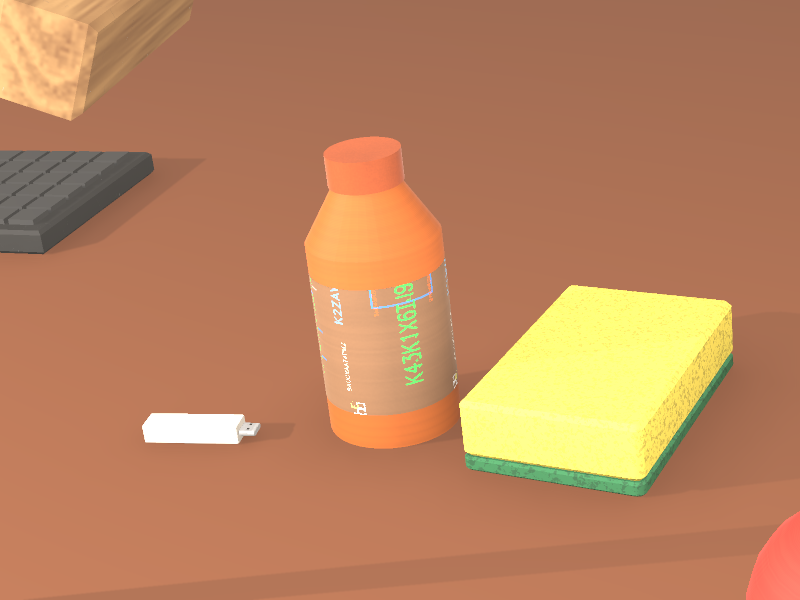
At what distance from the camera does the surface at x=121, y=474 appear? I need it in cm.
64.2 cm

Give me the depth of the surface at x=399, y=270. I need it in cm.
60.8 cm

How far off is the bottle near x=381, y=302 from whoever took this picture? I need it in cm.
61.1 cm

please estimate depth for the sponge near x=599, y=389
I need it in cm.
60.0 cm

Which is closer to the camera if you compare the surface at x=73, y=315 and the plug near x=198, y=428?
the plug near x=198, y=428

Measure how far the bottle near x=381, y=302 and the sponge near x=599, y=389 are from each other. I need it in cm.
8.9 cm

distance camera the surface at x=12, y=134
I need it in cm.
109.5 cm

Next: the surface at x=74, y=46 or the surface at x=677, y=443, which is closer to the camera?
the surface at x=74, y=46

